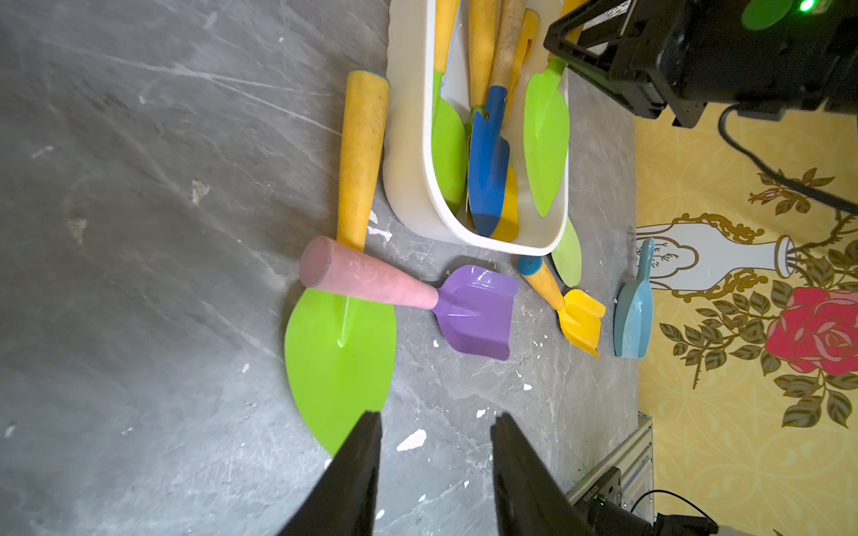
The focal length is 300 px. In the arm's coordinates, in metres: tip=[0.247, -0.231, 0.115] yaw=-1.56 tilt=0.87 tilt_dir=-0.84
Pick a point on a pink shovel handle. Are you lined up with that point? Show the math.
Pink shovel handle: at (338, 270)
Spot straight below the gripper: (310, 362)
Offset right in the picture ≈ 0.001 m
Offset up in the picture ≈ 0.049 m
Picture right, in the arm's axes = (cos(yaw), sin(yaw)) = (cos(-1.56), sin(-1.56)) = (0.011, -1.000)
Picture up, in the arm's axes = (-sin(yaw), cos(yaw)) = (1.000, 0.011)
Move = offset right × picture right + offset up × picture up = 0.001 × (0.011, -1.000) + 0.049 × (1.000, 0.011) = (0.049, 0.000) m
New position = tip + move = (0.247, -0.231) + (0.049, 0.000) = (0.296, -0.231) m
Length of the move = √(0.049² + 0.000²) = 0.049 m
Lined up (within 0.02 m)? 0.049 ≥ 0.02, so no
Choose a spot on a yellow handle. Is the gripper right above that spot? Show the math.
Yellow handle: at (368, 88)
Spot straight below the gripper: (310, 362)
Offset right in the picture ≈ 0.018 m
Offset up in the picture ≈ 0.147 m
Picture right, in the arm's axes = (cos(yaw), sin(yaw)) = (cos(-1.56), sin(-1.56)) = (0.011, -1.000)
Picture up, in the arm's axes = (-sin(yaw), cos(yaw)) = (1.000, 0.011)
Move = offset right × picture right + offset up × picture up = 0.018 × (0.011, -1.000) + 0.147 × (1.000, 0.011) = (0.147, -0.016) m
New position = tip + move = (0.247, -0.231) + (0.147, -0.016) = (0.394, -0.247) m
Length of the move = √(0.147² + (-0.016)²) = 0.148 m
Lined up (within 0.02 m)? 0.148 ≥ 0.02, so no
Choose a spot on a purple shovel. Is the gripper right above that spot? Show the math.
Purple shovel: at (472, 302)
Spot straight below the gripper: (310, 362)
Offset right in the picture ≈ 0.141 m
Offset up in the picture ≈ 0.025 m
Picture right, in the arm's axes = (cos(yaw), sin(yaw)) = (cos(-1.56), sin(-1.56)) = (0.011, -1.000)
Picture up, in the arm's axes = (-sin(yaw), cos(yaw)) = (1.000, 0.011)
Move = offset right × picture right + offset up × picture up = 0.141 × (0.011, -1.000) + 0.025 × (1.000, 0.011) = (0.027, -0.141) m
New position = tip + move = (0.247, -0.231) + (0.027, -0.141) = (0.274, -0.372) m
Length of the move = √(0.027² + (-0.141)²) = 0.144 m
Lined up (within 0.02 m)? 0.144 ≥ 0.02, so no
